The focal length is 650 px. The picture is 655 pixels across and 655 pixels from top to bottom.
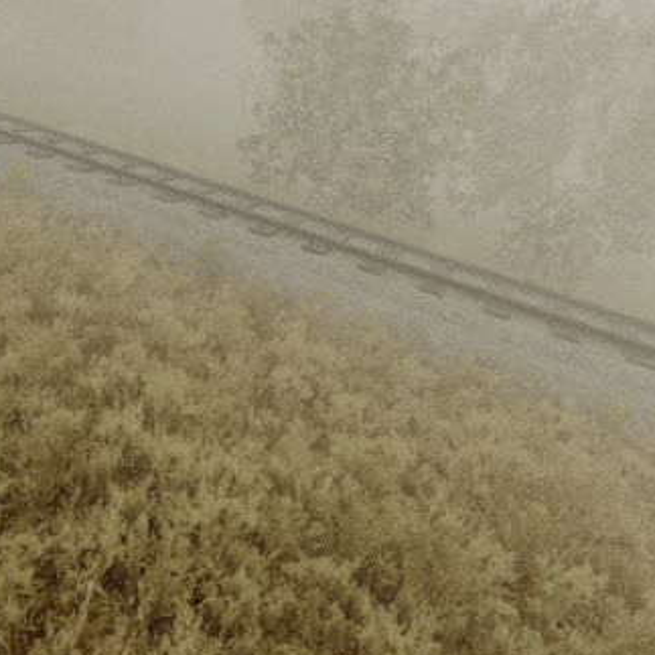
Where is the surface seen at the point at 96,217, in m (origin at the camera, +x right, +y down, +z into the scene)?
(-3.79, -1.79, 10.04)

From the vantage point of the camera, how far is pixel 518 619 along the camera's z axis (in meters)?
5.47

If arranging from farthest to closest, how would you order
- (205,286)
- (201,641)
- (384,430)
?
(205,286) → (384,430) → (201,641)

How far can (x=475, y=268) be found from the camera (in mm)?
12124

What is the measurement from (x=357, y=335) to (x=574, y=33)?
1268 cm

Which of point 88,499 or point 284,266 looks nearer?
point 88,499

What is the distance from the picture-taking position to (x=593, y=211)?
55.8 feet

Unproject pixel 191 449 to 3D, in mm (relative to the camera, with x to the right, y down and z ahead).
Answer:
(-1129, 964, 5329)

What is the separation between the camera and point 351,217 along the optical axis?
16056mm

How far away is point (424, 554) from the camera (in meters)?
5.15

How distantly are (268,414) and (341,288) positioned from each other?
374 centimetres

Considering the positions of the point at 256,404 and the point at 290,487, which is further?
the point at 256,404

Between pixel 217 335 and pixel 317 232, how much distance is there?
497cm

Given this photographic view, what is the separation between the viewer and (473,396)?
26.7 feet

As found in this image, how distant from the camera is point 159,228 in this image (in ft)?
33.5

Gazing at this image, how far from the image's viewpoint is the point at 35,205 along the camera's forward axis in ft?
31.7

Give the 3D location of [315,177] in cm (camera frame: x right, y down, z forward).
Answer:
(-33, -357, 1506)

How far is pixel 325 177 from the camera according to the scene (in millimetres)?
15459

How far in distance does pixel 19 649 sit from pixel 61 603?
0.33 meters

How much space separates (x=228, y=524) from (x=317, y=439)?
2.04 m

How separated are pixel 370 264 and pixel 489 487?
5049 millimetres

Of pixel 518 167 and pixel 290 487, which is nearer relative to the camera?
pixel 290 487

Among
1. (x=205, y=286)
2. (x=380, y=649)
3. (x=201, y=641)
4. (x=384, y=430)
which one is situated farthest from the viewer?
(x=205, y=286)
